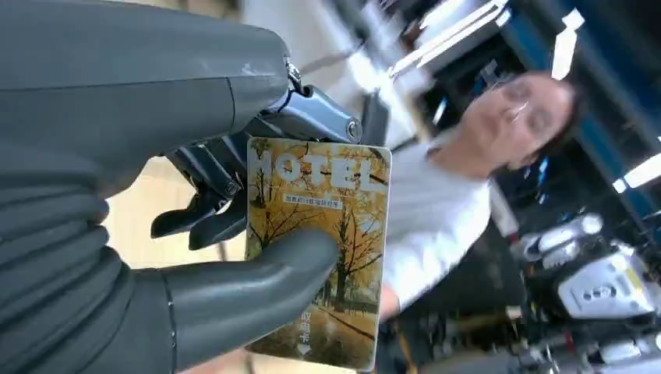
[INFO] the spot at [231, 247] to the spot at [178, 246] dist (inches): 2.8
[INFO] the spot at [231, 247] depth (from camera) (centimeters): 39.6
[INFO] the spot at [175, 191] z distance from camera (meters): 0.361
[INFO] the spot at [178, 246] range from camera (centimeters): 33.5
